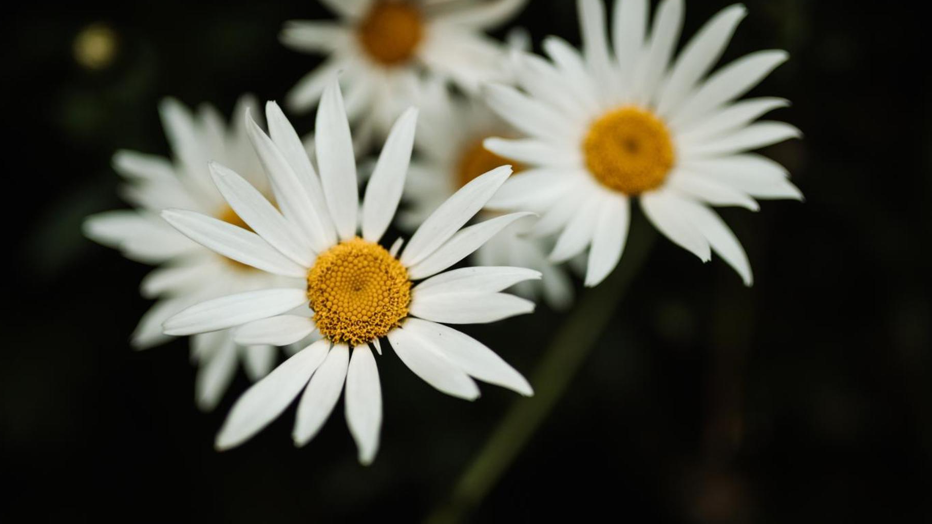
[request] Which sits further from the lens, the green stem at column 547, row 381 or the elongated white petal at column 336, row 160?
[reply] The green stem
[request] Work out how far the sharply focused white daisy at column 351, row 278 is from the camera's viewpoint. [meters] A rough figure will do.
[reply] 0.18 m
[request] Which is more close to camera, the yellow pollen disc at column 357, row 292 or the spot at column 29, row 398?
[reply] The yellow pollen disc at column 357, row 292
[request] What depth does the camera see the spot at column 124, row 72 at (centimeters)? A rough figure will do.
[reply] 24 cm
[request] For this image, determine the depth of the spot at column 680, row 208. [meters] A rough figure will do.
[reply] 0.19 m
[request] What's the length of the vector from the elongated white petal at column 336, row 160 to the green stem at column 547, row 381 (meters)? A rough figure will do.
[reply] 0.06 m
